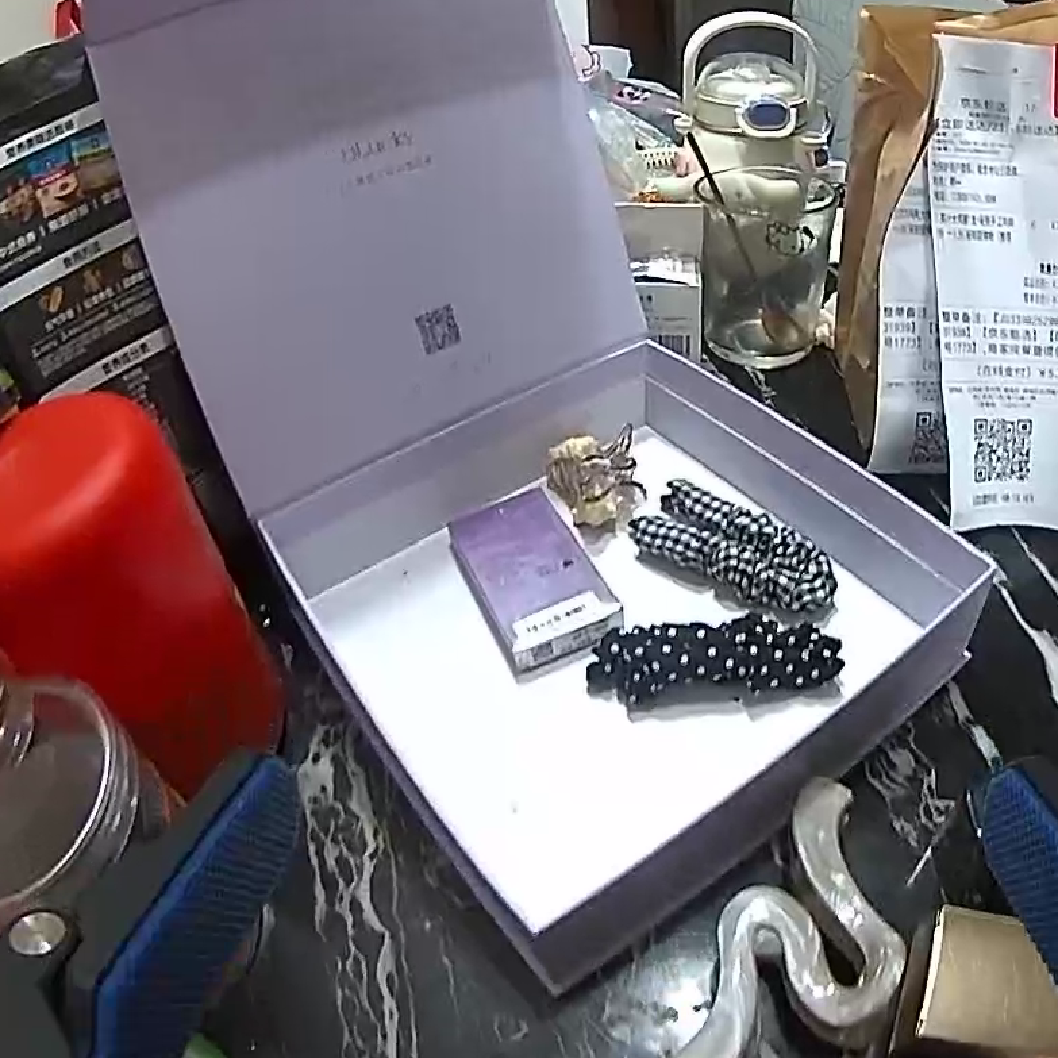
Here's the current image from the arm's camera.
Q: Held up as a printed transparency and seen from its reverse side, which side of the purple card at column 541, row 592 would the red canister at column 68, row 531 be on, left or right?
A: right
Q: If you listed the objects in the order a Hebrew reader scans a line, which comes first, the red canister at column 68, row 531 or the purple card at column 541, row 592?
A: the purple card
